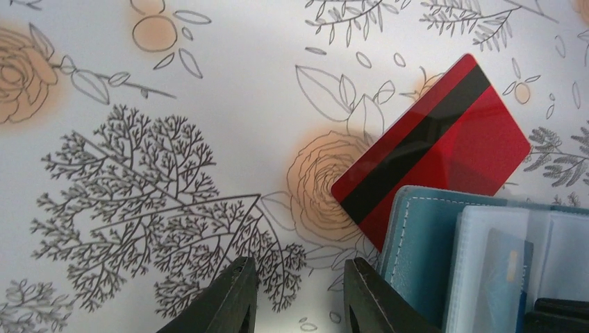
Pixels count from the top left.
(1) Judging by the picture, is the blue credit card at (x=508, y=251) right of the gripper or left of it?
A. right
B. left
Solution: A
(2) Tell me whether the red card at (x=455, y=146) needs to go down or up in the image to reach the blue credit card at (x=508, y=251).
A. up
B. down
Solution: B
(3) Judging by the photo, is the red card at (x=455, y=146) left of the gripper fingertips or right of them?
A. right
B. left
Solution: A
